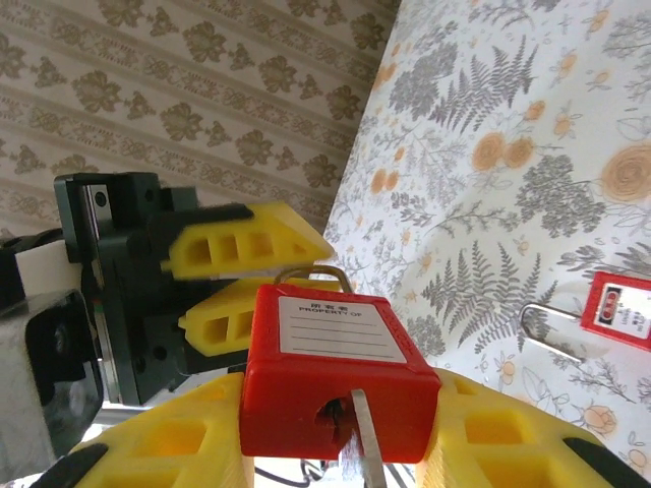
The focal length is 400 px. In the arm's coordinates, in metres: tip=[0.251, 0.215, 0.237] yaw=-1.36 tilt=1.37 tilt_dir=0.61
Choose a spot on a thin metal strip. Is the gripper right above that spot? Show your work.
Thin metal strip: at (362, 433)
Where the gripper would land: right of the image
Gap right in the image ≈ 0.022 m (as if seen from straight overhead; perspective puts the point's pixel left of the landing spot)
Gap up in the image ≈ -0.015 m
Image right, in the arm's axes = (cos(yaw), sin(yaw)) = (cos(-1.36), sin(-1.36)) = (0.209, -0.978)
Image up, in the arm's axes = (-sin(yaw), cos(yaw)) = (0.978, 0.209)
Move = gap right · image right + gap up · image up = 0.022 · (0.209, -0.978) + (-0.015) · (0.978, 0.209) = (-0.010, -0.025) m
New position = tip + move = (0.251, 0.215) + (-0.010, -0.025) = (0.241, 0.190) m
Length of the move = √((-0.010)² + (-0.025)²) = 0.027 m
Lined up (within 0.02 m)? 0.027 ≥ 0.02, so no
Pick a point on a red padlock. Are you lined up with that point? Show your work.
Red padlock: at (336, 371)
Where the gripper would land: right of the image
Gap right in the image ≈ 0.020 m (as if seen from straight overhead; perspective puts the point's pixel left of the landing spot)
Gap up in the image ≈ -0.003 m
Image right, in the arm's axes = (cos(yaw), sin(yaw)) = (cos(-1.36), sin(-1.36)) = (0.209, -0.978)
Image up, in the arm's axes = (-sin(yaw), cos(yaw)) = (0.978, 0.209)
Move = gap right · image right + gap up · image up = 0.020 · (0.209, -0.978) + (-0.003) · (0.978, 0.209) = (0.001, -0.020) m
New position = tip + move = (0.251, 0.215) + (0.001, -0.020) = (0.252, 0.195) m
Length of the move = √(0.001² + (-0.020)²) = 0.02002 m
Lined up (within 0.02 m)? 0.02002 ≥ 0.02, so no
